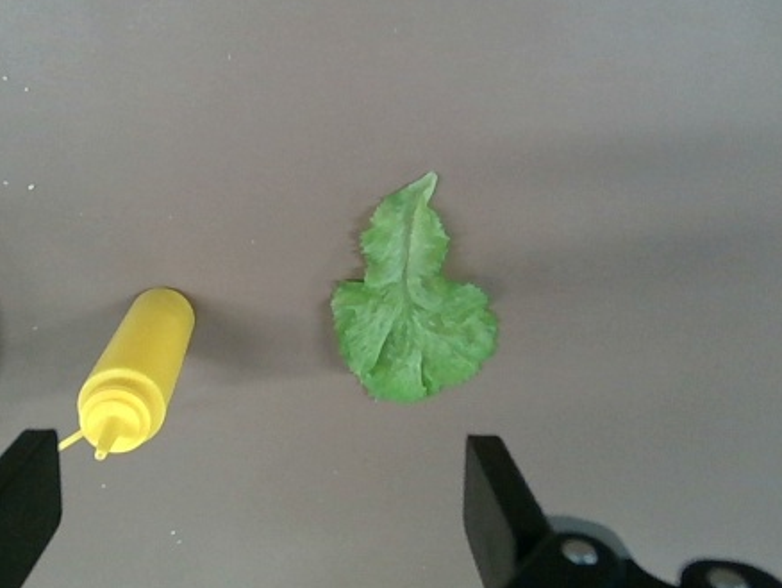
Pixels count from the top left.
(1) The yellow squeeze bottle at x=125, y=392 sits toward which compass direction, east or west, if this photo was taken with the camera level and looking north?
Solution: west
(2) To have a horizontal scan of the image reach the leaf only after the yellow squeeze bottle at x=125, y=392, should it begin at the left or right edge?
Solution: left
